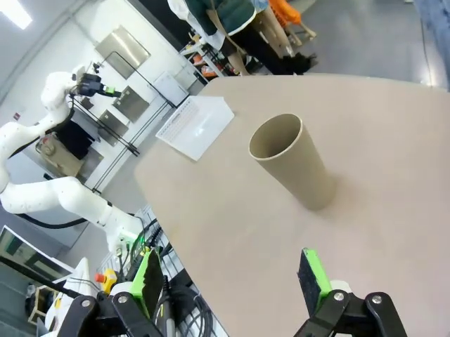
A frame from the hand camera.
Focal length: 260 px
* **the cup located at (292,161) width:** 7 centimeters.
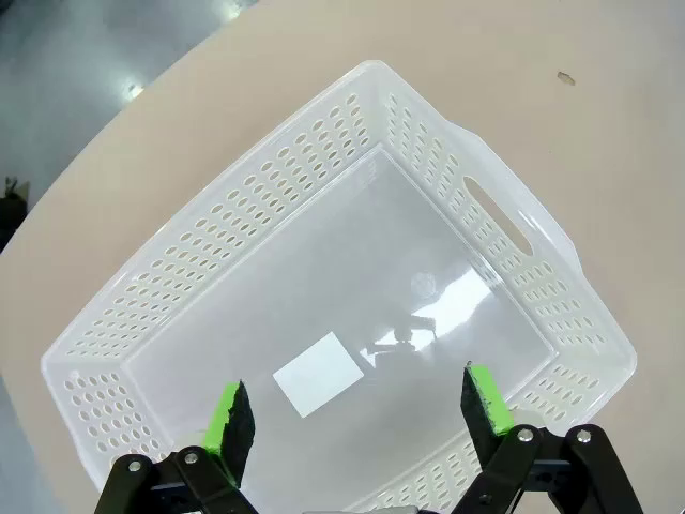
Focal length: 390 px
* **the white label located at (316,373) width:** 4 centimeters.
